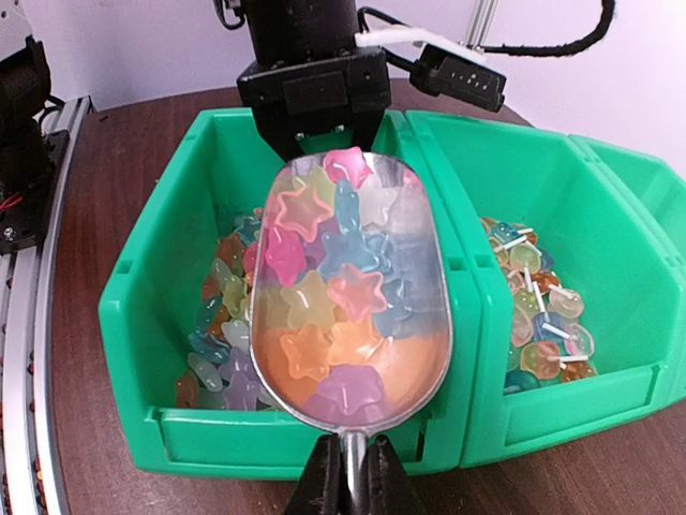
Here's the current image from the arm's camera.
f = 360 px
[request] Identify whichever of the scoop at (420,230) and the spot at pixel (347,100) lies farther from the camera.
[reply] the spot at pixel (347,100)
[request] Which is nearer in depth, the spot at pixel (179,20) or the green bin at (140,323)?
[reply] the green bin at (140,323)
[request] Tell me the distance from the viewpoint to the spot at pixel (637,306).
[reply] ~14.6 cm
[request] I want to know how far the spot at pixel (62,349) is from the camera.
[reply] ~19.3 cm
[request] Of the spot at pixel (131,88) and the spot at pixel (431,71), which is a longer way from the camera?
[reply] the spot at pixel (131,88)
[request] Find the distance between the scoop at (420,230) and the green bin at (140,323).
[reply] ~10.0 cm
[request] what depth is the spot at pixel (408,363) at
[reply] ~9.6 cm
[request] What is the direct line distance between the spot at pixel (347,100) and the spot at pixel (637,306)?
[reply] ~17.9 cm
